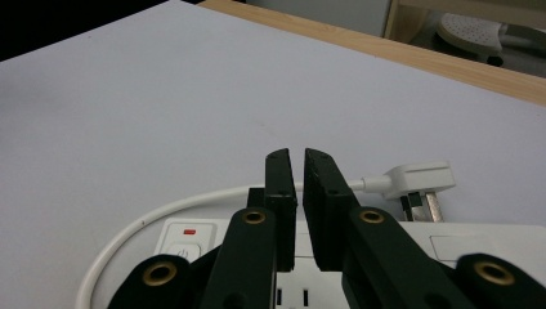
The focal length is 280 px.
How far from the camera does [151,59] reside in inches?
14.19

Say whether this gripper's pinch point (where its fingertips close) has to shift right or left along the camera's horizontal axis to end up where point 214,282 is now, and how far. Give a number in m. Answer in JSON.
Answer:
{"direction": "left", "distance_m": 0.019}

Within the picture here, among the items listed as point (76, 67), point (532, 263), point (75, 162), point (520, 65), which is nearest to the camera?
point (532, 263)

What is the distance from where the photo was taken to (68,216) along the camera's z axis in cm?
19.9

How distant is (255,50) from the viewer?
361 millimetres

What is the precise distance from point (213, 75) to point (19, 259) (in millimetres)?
235

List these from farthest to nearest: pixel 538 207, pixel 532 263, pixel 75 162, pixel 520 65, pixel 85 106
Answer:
pixel 520 65
pixel 85 106
pixel 75 162
pixel 538 207
pixel 532 263

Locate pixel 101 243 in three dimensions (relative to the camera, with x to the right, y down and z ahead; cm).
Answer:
(-11.3, 5.9, 18.3)

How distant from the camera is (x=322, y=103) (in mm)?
275

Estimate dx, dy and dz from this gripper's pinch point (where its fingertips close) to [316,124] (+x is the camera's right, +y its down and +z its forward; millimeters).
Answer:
(31, -34, 142)

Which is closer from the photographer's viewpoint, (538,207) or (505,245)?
(505,245)

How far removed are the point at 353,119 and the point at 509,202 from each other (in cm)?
12.8

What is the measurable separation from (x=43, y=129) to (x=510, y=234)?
37.8 cm

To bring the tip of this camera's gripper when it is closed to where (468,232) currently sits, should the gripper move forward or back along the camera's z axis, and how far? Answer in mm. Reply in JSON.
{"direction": "forward", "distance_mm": 37}

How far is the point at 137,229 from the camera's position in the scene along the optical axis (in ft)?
0.605

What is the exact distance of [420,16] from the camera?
1555 millimetres

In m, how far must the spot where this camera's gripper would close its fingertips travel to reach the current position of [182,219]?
0.086

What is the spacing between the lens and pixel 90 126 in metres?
0.271

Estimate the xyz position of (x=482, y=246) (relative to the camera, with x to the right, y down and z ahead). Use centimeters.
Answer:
(10.8, 4.8, 14.3)

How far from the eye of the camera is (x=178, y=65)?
347mm

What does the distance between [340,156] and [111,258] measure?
176 mm

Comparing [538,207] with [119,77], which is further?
[119,77]

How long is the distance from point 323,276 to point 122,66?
1.149 ft

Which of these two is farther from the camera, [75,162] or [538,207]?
[75,162]

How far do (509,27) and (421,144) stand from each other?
183.5cm

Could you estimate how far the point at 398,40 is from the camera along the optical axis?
144.1cm

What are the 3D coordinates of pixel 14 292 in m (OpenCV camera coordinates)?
(-0.151, 0.082, 0.164)
